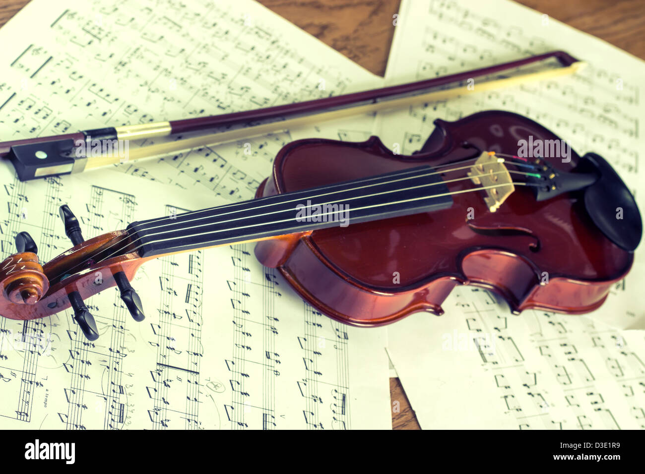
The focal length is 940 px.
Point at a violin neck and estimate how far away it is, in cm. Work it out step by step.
Position in the image: (294, 212)
Edges: (132, 241), (444, 187)
Apparent span = sqrt((444 - 132)^2 + (241 - 187)^2) = 317 px
Real span ≈ 24.6 cm
Depth = focal length * real span / apparent span = 940 * 24.6 / 317 = 72.9 cm
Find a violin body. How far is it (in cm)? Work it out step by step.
Position in the image: (444, 237)
Edges: (258, 242), (632, 253)
Apparent span = sqrt((632 - 258)^2 + (253 - 242)^2) = 374 px
Real span ≈ 31.7 cm
Depth = focal length * real span / apparent span = 940 * 31.7 / 374 = 79.7 cm
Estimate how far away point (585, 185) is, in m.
0.850
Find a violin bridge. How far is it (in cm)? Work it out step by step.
Position in the image: (492, 179)
Edges: (483, 152), (501, 204)
Apparent span = sqrt((501 - 483)^2 + (204 - 152)^2) = 55 px
Real span ≈ 4.8 cm
Depth = focal length * real span / apparent span = 940 * 4.8 / 55 = 82.0 cm
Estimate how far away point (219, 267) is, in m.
0.790
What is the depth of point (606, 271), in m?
0.825
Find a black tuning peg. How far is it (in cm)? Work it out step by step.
Position in the image: (129, 296)
Edges: (117, 272), (141, 321)
Apparent span = sqrt((141 - 117)^2 + (321 - 272)^2) = 55 px
Real span ≈ 3.7 cm
Depth = focal length * real span / apparent span = 940 * 3.7 / 55 = 63.2 cm
